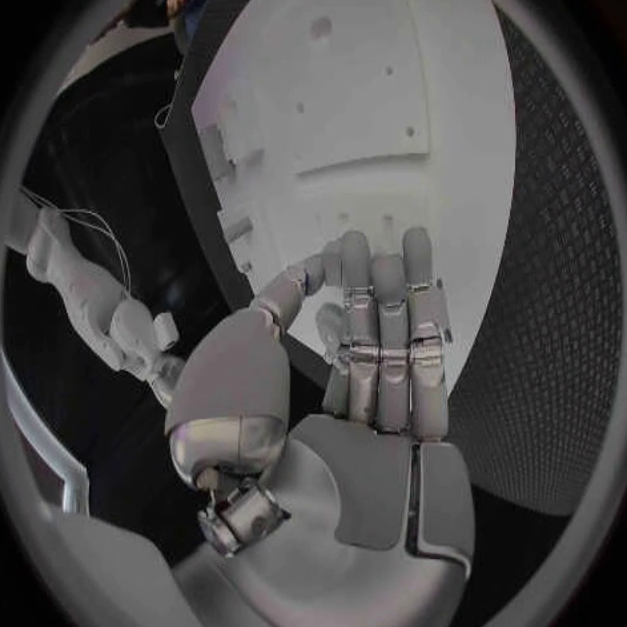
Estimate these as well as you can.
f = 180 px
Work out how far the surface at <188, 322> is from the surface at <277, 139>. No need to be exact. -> Best guess: 1274 mm.
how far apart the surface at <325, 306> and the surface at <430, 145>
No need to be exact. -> 166 mm
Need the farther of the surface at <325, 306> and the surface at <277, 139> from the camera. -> The surface at <325, 306> sits farther back.
